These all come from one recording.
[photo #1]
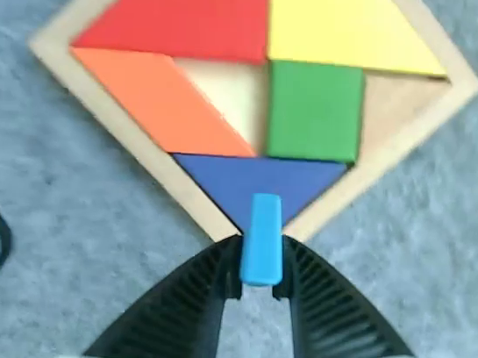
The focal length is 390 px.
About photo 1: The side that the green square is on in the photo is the right.
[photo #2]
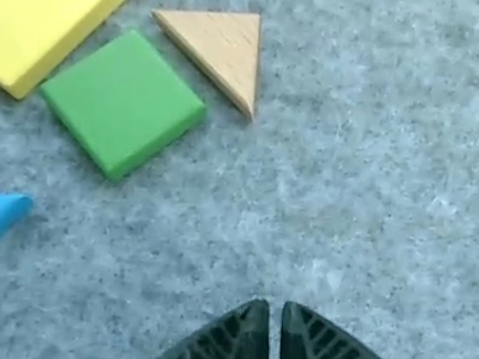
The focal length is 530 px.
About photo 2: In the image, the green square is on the left.
